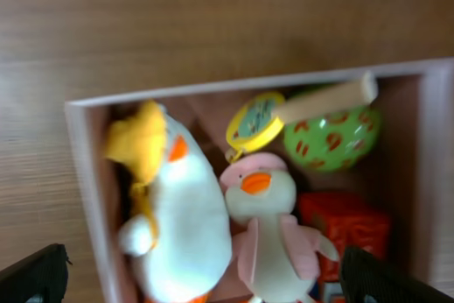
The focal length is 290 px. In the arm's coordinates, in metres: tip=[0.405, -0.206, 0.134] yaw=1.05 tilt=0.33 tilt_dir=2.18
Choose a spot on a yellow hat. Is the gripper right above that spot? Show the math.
Yellow hat: at (136, 148)
Spot straight below the gripper: (184, 189)
Offset right in the picture ≈ -0.029 m
Offset up in the picture ≈ 0.027 m
Picture right, in the arm's axes = (cos(yaw), sin(yaw)) = (cos(1.05), sin(1.05)) = (0.498, 0.867)
Picture up, in the arm's axes = (-sin(yaw), cos(yaw)) = (-0.867, 0.498)
Move = offset right * picture right + offset up * picture up = -0.029 * (0.498, 0.867) + 0.027 * (-0.867, 0.498) = (-0.038, -0.012) m
New position = tip + move = (0.405, -0.206) + (-0.038, -0.012) = (0.367, -0.218) m
Distance to move = sqrt((-0.038)^2 + (-0.012)^2) = 0.040 m
Lined up (within 0.02 m)? 0.040 >= 0.02, so no
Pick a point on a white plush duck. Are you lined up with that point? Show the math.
White plush duck: at (174, 236)
Spot straight below the gripper: (184, 189)
Offset right in the picture ≈ -0.007 m
Offset up in the picture ≈ -0.026 m
Picture right, in the arm's axes = (cos(yaw), sin(yaw)) = (cos(1.05), sin(1.05)) = (0.498, 0.867)
Picture up, in the arm's axes = (-sin(yaw), cos(yaw)) = (-0.867, 0.498)
Move = offset right * picture right + offset up * picture up = -0.007 * (0.498, 0.867) + (-0.026) * (-0.867, 0.498) = (0.019, -0.019) m
New position = tip + move = (0.405, -0.206) + (0.019, -0.019) = (0.424, -0.225) m
Distance to move = sqrt(0.019^2 + (-0.019)^2) = 0.027 m
Lined up (within 0.02 m)? 0.027 >= 0.02, so no
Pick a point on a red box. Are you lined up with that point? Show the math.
Red box: at (336, 211)
Spot straight below the gripper: (184, 189)
Offset right in the picture ≈ 0.102 m
Offset up in the picture ≈ -0.017 m
Picture right, in the arm's axes = (cos(yaw), sin(yaw)) = (cos(1.05), sin(1.05)) = (0.498, 0.867)
Picture up, in the arm's axes = (-sin(yaw), cos(yaw)) = (-0.867, 0.498)
Move = offset right * picture right + offset up * picture up = 0.102 * (0.498, 0.867) + (-0.017) * (-0.867, 0.498) = (0.066, 0.080) m
New position = tip + move = (0.405, -0.206) + (0.066, 0.080) = (0.471, -0.126) m
Distance to move = sqrt(0.066^2 + 0.080^2) = 0.104 m
Lined up (within 0.02 m)? 0.104 >= 0.02, so no
